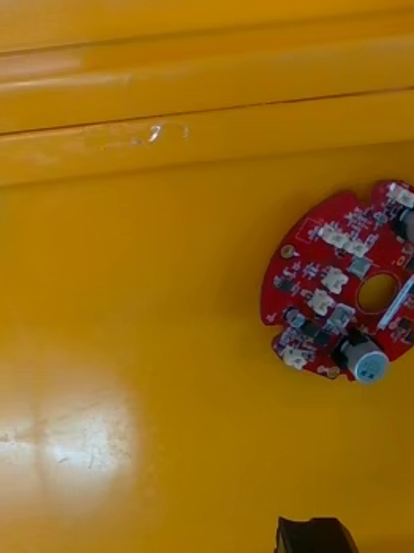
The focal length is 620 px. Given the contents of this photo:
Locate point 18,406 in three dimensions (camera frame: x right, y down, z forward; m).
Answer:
(-0.088, 0.061, 0.285)

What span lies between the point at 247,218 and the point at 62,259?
0.261 ft

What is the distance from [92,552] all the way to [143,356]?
0.120m

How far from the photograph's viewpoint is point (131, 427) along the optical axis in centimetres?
29.7

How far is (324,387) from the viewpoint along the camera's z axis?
0.303m

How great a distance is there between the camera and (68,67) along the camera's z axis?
0.194 meters

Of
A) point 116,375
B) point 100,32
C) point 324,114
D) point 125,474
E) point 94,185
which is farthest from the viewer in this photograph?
point 125,474

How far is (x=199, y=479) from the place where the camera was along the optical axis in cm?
31.5

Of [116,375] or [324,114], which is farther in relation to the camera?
[116,375]

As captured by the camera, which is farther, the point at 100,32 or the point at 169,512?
the point at 169,512

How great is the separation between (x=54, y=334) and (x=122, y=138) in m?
0.121

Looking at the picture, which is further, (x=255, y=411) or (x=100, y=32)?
(x=255, y=411)

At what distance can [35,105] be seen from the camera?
0.174 metres

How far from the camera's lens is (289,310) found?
0.268 metres

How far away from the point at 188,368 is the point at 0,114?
154 mm

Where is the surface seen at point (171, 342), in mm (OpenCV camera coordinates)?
(-16, 29, 281)

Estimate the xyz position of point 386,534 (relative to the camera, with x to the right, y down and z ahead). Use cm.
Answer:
(9.4, 13.7, 34.6)

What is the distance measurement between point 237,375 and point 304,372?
0.102 ft

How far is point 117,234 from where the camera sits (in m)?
0.257

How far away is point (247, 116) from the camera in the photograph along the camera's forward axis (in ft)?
0.602

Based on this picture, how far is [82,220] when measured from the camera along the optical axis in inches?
9.95

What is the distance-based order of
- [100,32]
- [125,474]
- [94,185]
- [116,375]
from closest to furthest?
[100,32], [94,185], [116,375], [125,474]

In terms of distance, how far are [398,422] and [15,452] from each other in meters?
0.187
